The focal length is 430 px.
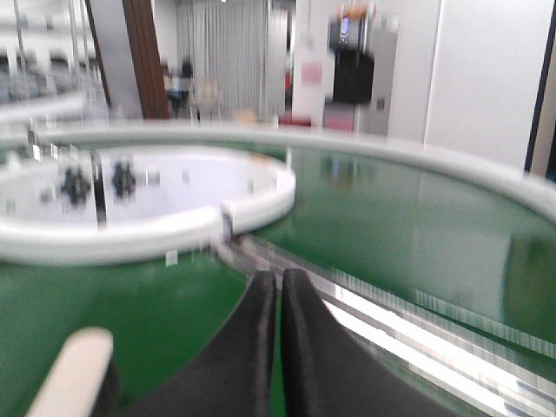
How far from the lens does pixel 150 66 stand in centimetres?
200.3

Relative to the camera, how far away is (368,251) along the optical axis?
0.639 meters

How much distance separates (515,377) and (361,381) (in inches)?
15.71

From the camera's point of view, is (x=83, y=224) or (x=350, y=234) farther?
(x=83, y=224)

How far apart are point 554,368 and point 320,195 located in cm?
58.0

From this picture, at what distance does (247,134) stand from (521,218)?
1058mm

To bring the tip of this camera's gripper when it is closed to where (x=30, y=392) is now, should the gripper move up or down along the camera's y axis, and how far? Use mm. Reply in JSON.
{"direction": "down", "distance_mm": 132}

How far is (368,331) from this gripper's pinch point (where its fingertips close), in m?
0.359

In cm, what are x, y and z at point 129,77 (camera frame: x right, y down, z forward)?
(-69.9, -55.6, 203.7)

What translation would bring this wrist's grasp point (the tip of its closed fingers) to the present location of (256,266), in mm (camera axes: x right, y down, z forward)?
(-30, 68, 471)

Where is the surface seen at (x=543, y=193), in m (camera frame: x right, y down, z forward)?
(0.537, -0.004, 0.879)

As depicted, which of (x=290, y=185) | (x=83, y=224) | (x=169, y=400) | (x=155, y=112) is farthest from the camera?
(x=155, y=112)

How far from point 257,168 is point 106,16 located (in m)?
1.483

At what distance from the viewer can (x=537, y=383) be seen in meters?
0.378

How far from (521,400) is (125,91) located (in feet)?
6.991

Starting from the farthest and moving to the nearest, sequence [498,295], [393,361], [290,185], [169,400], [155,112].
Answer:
1. [155,112]
2. [290,185]
3. [498,295]
4. [393,361]
5. [169,400]

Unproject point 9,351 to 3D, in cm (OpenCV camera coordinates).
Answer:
(-25.2, 14.7, 40.6)

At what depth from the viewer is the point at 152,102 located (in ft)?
6.711

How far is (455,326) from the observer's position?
0.461 metres

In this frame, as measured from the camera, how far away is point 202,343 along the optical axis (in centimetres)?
42.0

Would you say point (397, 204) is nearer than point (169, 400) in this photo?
No

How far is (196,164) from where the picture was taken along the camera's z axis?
3.717 feet

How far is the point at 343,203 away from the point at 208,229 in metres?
0.323

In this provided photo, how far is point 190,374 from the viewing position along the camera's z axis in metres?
0.069

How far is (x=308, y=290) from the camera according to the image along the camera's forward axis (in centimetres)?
10.1

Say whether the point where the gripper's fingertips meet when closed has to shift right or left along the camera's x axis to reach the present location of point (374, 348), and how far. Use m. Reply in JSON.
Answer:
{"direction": "right", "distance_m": 0.094}
